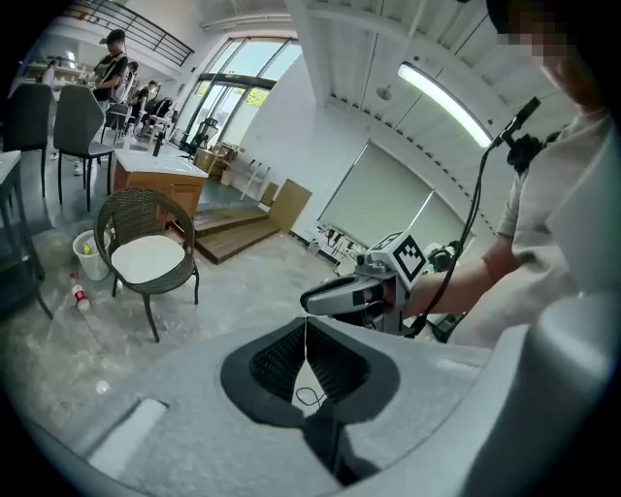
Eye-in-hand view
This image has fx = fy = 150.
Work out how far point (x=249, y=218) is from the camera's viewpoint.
219.3 centimeters.

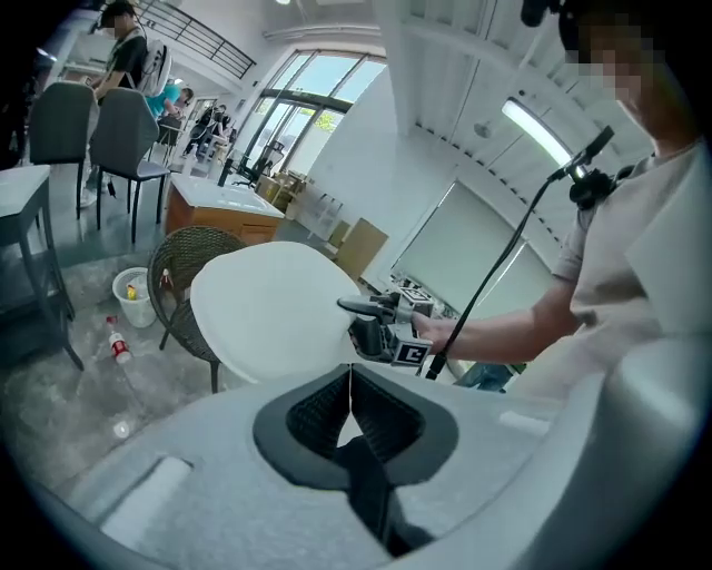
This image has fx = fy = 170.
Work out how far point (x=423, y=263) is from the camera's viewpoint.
287.1 centimeters.

